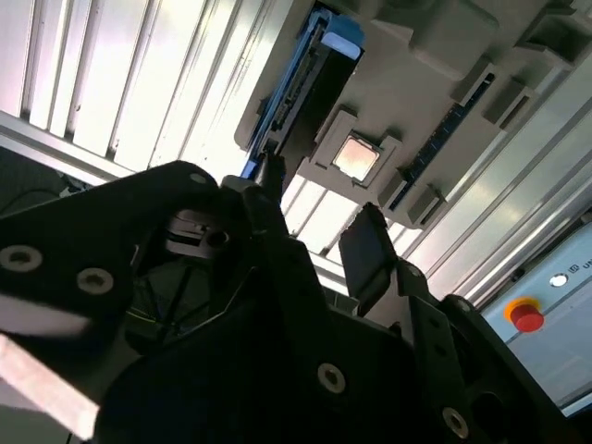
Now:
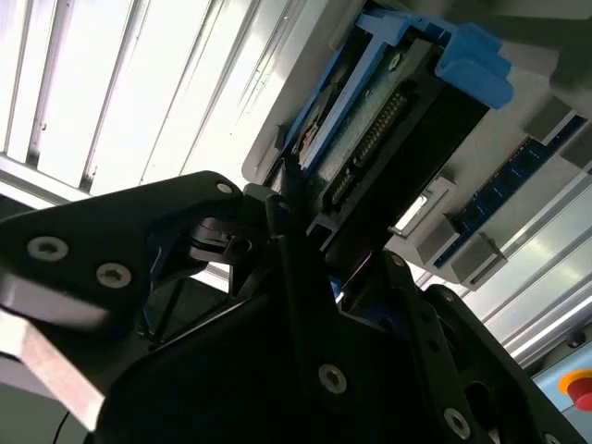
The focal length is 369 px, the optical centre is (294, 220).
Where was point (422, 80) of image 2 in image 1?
[318, 47]
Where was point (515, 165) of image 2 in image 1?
[446, 124]
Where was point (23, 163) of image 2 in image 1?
[62, 138]
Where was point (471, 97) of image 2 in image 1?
[345, 57]
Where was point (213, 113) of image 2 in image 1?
[209, 92]
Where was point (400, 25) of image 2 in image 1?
[316, 18]
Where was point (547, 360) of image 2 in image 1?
[496, 294]
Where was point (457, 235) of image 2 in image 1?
[404, 182]
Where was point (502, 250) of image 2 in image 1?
[448, 197]
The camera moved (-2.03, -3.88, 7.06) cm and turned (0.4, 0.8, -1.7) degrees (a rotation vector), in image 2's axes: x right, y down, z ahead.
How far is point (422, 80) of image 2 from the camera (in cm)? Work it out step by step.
Match in image 1: (318, 47)
Lens distortion: small
Corrected for the turn = (318, 47) rotated by (-0.4, -0.8, 1.7) degrees = (318, 51)
Disparity in x = 318 − 422 = -104 px
Pixels from centre = 318 − 294 = 24 px
Depth = (focal length × move right − pixels from centre × move ahead) / disparity = (369 × (-2.03) − 24 × 7.06) / (-104) = (-749.07 − 169.44) / (-104) = -918.51 / (-104) = 8.8 cm
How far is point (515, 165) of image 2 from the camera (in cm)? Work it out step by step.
Match in image 1: (446, 124)
Lens distortion: small
Corrected for the turn = (446, 124) rotated by (-0.4, -0.8, 1.7) degrees = (442, 132)
Disparity in x = 442 − 515 = -73 px
Pixels from centre = 442 − 294 = 148 px
Depth = (focal length × move right − pixels from centre × move ahead) / disparity = (369 × (-2.03) − 148 × 7.06) / (-73) = (-749.07 − 1044.88) / (-73) = -1793.95 / (-73) = 24.6 cm
